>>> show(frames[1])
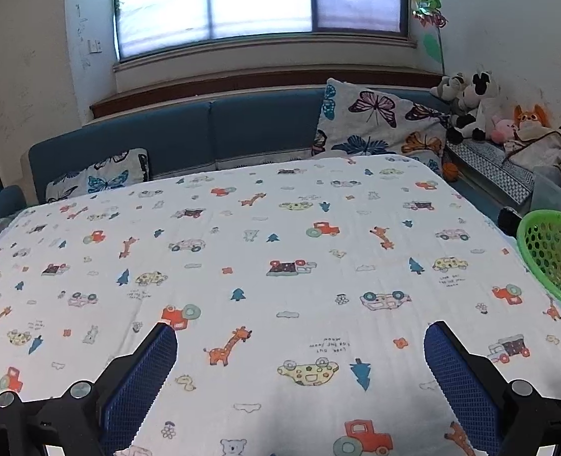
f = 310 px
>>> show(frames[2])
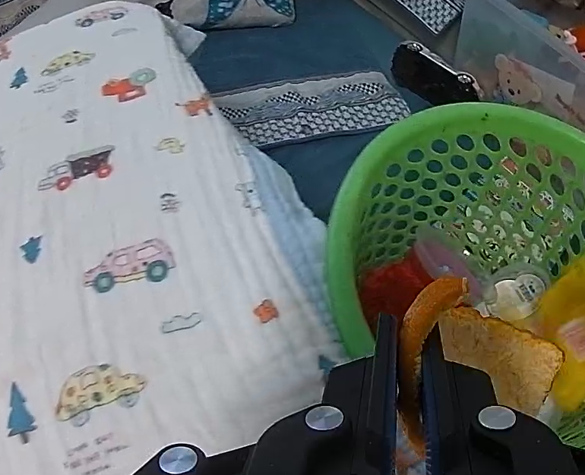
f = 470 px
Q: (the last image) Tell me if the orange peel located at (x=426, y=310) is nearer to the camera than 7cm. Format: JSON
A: {"estimate": false}
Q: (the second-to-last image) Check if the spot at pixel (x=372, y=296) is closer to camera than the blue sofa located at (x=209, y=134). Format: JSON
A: {"estimate": true}
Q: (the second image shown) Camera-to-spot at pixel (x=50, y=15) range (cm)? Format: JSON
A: {"estimate_cm": 78.8}
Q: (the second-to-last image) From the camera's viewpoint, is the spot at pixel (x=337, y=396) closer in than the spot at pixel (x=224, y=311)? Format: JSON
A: {"estimate": true}
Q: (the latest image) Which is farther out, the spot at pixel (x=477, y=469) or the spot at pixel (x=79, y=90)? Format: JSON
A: {"estimate": "spot at pixel (x=79, y=90)"}
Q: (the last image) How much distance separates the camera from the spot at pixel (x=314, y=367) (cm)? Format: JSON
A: {"estimate_cm": 21.5}
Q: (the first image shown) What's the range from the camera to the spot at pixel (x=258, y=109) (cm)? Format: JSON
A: {"estimate_cm": 127.5}
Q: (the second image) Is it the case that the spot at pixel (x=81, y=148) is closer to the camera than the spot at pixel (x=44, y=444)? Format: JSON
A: {"estimate": false}
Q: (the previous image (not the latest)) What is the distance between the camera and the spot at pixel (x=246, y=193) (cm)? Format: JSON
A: {"estimate_cm": 53.6}
